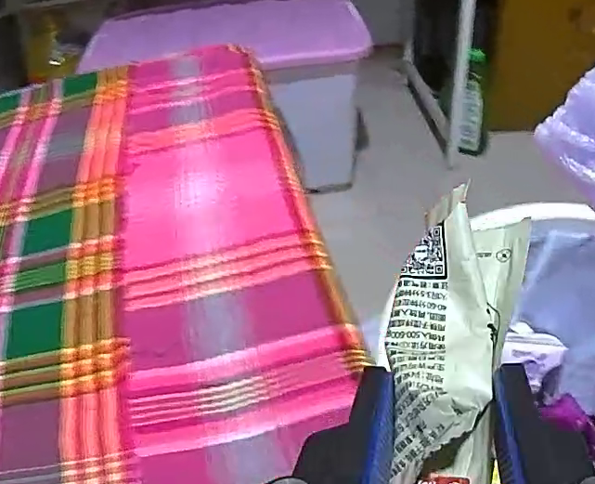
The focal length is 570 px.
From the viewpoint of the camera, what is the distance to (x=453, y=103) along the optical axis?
43.46 inches

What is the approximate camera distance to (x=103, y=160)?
14.80 inches

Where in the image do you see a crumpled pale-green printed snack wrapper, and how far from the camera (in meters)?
[449,346], 0.123 meters

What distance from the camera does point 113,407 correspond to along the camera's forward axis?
0.756ft

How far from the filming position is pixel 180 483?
0.203 m

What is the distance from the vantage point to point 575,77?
118.7 centimetres

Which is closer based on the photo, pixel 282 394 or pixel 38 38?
pixel 282 394

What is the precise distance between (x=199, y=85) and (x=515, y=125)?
102.1 cm

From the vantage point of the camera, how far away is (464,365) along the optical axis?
0.119m

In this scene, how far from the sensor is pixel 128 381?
24.0 cm

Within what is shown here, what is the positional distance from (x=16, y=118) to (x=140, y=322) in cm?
28.2

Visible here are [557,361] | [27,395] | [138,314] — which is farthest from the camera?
[557,361]

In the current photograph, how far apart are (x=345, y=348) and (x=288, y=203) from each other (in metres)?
0.106

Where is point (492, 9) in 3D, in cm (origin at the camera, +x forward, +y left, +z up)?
(112.9, -40.7, 51.5)

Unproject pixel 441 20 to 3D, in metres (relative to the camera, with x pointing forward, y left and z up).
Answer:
(1.213, -0.312, 0.510)

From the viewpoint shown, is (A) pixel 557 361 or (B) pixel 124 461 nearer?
(B) pixel 124 461

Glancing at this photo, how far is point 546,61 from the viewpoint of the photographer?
1161 mm

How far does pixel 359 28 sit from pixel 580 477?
3.355 ft
